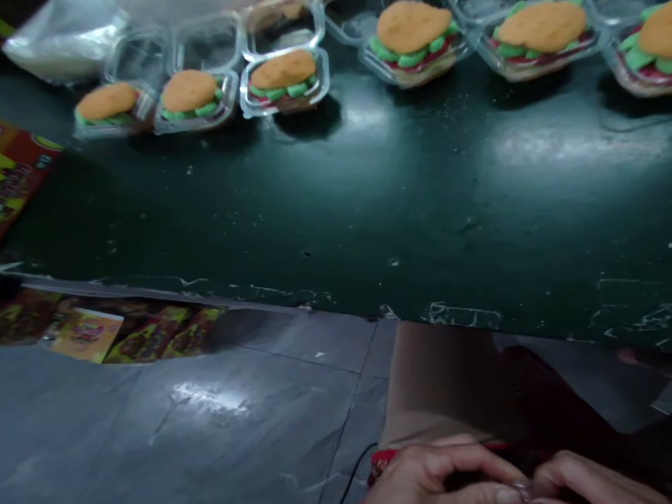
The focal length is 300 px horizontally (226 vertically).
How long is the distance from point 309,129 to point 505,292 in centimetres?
29.5

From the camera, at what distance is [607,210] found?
182mm

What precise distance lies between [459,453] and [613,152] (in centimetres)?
29.8

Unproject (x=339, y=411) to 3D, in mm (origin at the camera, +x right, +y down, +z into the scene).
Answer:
(7, 660, 880)

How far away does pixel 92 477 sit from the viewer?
1165mm

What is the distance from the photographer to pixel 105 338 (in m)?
0.945

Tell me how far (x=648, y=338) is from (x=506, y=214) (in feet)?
0.462

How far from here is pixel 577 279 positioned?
17.2 cm

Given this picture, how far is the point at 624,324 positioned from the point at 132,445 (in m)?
1.600

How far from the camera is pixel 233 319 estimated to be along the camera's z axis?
4.001 ft

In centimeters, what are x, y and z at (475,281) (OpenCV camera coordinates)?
(10.0, 2.8, 19.9)

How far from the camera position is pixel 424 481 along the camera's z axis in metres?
0.150

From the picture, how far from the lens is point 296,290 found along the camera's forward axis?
25.3 cm

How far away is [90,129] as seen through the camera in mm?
386

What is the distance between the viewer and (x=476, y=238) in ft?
0.696

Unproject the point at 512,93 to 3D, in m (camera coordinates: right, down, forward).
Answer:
(0.152, -0.179, 0.256)
